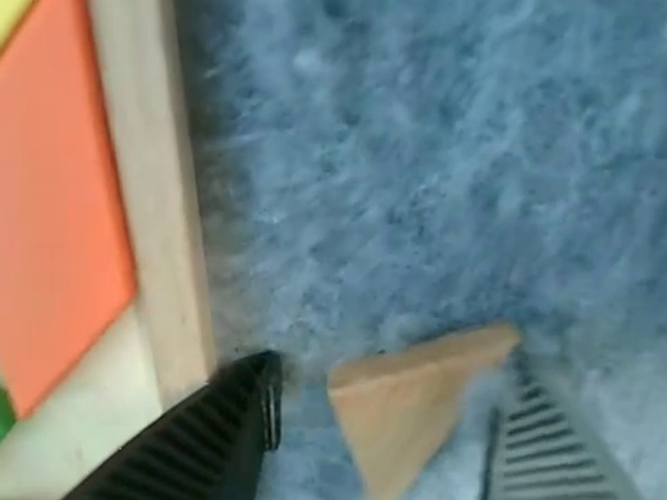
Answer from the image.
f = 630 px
[request] What's the as-the-crow-flies distance from the plain wooden triangle at (x=413, y=404) to the spot at pixel (x=362, y=182), in centimetres? Tell me briefly.
[reply] Roughly 4.1cm.
[request] Please report the distance between the lens and the orange parallelogram at (x=34, y=201). (in centimetres) Tell me briefly.
[reply] About 9.1cm from the camera.
[request] Say the depth of the spot at pixel (x=282, y=32). (in centimetres) Tell me briefly.
[reply] I'd estimate 9.2cm.
[request] What's the range from the camera to the plain wooden triangle at (x=413, y=404), in centimetres? Tell me briefly.
[reply] Looks like 11.2cm.
[request] So how far away from us is the spot at pixel (x=419, y=197) in this picture, in centimetres? Tell me briefly.
[reply] Somewhere near 10.3cm.
[request] What is the direct line distance between the spot at pixel (x=313, y=90) and the orange parallelogram at (x=34, y=201), in centimetres? Tell me briefly.
[reply] Somewhere around 4.4cm.
[request] Depth to the spot at pixel (x=309, y=228), please. (in centimetres) Tell me briefly.
[reply] It's roughly 10.5cm from the lens.
[request] Kindly provide the distance between the spot at pixel (x=282, y=32) and the spot at pixel (x=613, y=236). (in centimetres) Tell me briefly.
[reply] approx 6.2cm
